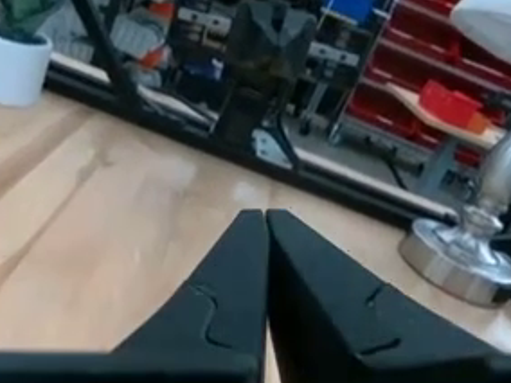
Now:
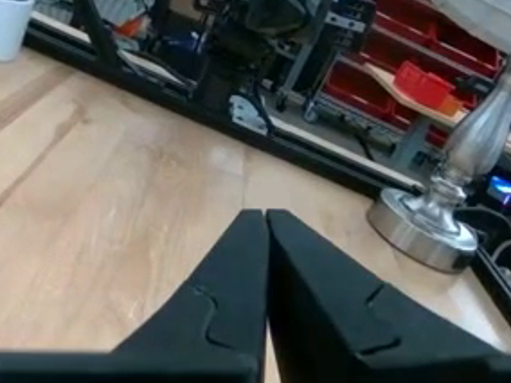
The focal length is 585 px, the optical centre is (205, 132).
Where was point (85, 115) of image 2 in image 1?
[106, 158]
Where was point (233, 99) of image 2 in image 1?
[255, 134]
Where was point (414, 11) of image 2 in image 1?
[436, 29]
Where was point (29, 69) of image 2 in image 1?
[50, 113]
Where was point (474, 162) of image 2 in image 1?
[509, 191]
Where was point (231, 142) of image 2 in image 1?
[255, 178]
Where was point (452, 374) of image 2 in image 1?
on the gripper
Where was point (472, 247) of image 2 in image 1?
out of view
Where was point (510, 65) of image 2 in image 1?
out of view
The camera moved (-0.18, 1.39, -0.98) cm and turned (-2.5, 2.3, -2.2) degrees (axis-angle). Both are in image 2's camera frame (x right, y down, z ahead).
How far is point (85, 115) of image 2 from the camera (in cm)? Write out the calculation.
In image 1: (106, 158)
Lens distortion: small
Without the rotation = (106, 158) rotated by (2.5, -2.3, 2.2) degrees = (81, 128)
Shift in y = 128 - 115 = 13 px
Pixels from centre = 128 - 132 = -4 px
Depth = (focal length * move down - pixels from centre * move ahead) / shift = (585 * 1.39 - (-4) * (-0.98)) / 13 = (813.15 - 3.92) / 13 = 809.23 / 13 = 62.2 cm
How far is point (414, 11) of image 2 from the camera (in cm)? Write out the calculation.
In image 1: (436, 29)
Lens distortion: small
Without the rotation = (436, 29) rotated by (2.5, -2.3, 2.2) degrees = (415, 13)
Shift in y = 13 - 11 = 2 px, too small to triangulate
Depth by eye ≈ 402.8 cm
